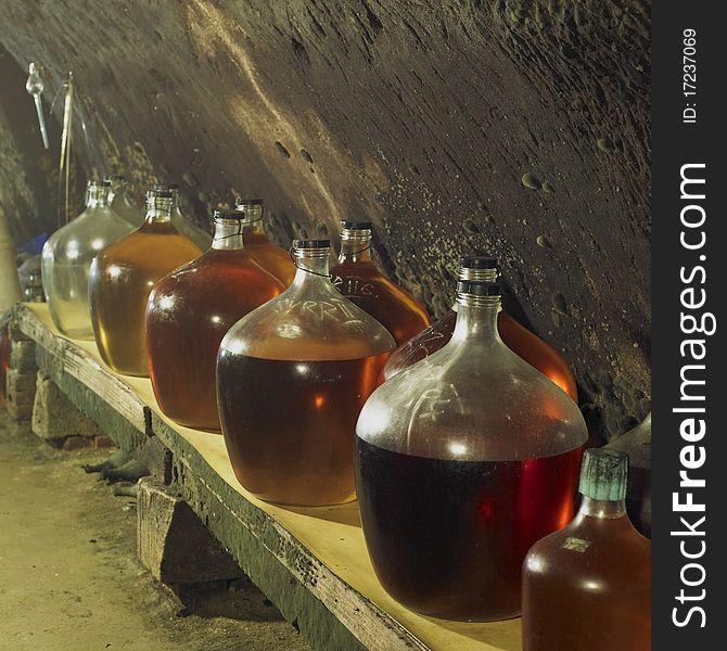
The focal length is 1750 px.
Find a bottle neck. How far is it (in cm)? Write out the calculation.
Pixel: (602, 508)
Edges: (579, 508), (625, 509)
Size in the image = √((625 − 579)² + (509 − 508)²) = 46 px
True size ≈ 4.6 cm
Distance from the camera = focal length × true size ÷ size in the image = 1750 × 4.6 ÷ 46 = 175.0 cm
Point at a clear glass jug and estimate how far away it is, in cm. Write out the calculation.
Pixel: (463, 470)
Edges: (441, 616), (496, 284)
Size in the image = √((496 − 441)² + (616 − 284)²) = 337 px
True size ≈ 36.1 cm
Distance from the camera = focal length × true size ÷ size in the image = 1750 × 36.1 ÷ 337 = 187.5 cm
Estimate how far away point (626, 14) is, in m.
1.802
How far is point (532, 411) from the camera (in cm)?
186.6
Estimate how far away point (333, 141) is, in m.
2.689
